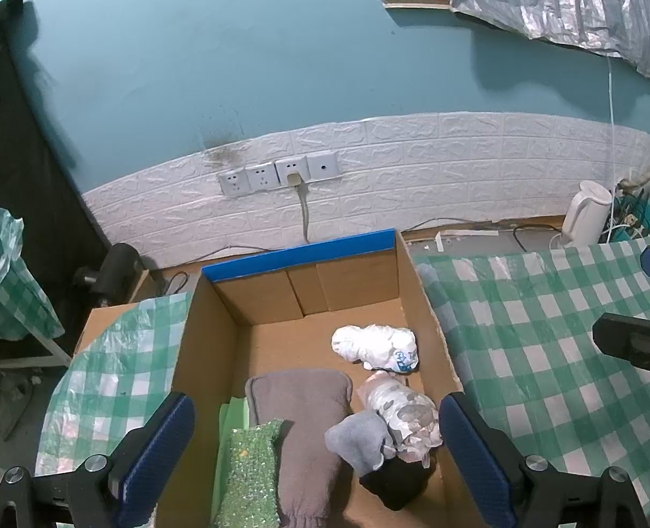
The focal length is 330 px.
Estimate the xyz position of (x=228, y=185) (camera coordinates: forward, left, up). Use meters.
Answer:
(0.906, 0.275, 0.232)

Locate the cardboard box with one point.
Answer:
(417, 317)

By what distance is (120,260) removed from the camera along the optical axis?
0.908 m

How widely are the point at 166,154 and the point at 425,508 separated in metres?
0.965

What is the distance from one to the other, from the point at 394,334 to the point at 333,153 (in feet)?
2.141

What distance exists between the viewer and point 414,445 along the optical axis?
221 mm

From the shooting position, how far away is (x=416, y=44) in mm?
643

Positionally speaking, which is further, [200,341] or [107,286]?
[107,286]

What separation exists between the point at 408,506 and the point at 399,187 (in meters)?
0.839

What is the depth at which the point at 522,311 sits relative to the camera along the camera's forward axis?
14.41 inches

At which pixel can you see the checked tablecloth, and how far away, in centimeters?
(548, 349), 32.3 centimeters

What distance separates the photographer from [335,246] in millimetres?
345

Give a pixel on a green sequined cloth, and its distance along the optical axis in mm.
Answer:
(249, 477), 221 mm

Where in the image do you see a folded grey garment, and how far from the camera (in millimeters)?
[304,456], 235 millimeters

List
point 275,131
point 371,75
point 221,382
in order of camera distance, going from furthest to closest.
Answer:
point 275,131, point 371,75, point 221,382

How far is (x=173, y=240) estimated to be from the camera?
3.360 feet

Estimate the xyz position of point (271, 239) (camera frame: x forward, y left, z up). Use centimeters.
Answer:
(104.8, 17.1, 7.9)

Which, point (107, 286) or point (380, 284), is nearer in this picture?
point (380, 284)

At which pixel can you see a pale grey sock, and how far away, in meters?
[359, 440], 0.219 meters

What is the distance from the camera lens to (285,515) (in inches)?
7.59

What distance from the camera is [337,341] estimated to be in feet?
1.132

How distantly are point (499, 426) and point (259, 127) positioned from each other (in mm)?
816
